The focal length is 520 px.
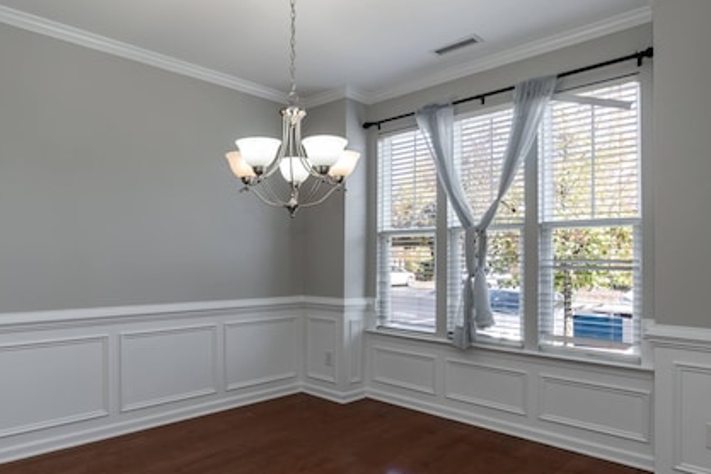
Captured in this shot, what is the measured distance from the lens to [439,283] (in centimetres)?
448

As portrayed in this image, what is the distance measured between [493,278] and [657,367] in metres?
1.28

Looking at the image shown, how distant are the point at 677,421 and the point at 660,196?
4.07ft

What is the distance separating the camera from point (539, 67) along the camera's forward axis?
13.1 ft

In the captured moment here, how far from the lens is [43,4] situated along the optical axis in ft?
9.91

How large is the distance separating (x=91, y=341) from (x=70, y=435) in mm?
650

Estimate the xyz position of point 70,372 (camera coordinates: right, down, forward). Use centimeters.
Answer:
(-197, 94, 332)

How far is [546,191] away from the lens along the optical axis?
3953mm

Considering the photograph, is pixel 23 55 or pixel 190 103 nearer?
pixel 23 55

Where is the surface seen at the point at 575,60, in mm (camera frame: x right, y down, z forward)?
(1454, -1183, 3833)

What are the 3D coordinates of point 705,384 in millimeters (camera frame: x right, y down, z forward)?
(1829, 793, 3017)

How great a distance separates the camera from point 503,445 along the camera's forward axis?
3.72 metres

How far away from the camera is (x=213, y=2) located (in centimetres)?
314

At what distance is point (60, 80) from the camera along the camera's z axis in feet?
10.9

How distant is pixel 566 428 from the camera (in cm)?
373

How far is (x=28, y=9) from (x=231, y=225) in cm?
212

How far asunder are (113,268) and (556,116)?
3.34 meters

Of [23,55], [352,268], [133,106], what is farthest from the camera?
[352,268]

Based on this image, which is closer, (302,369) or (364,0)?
(364,0)

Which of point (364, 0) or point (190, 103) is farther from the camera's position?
point (190, 103)

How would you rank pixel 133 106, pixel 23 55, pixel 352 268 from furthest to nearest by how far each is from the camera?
pixel 352 268
pixel 133 106
pixel 23 55

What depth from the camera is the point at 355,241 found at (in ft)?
15.7

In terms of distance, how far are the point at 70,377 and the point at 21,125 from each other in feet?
5.63
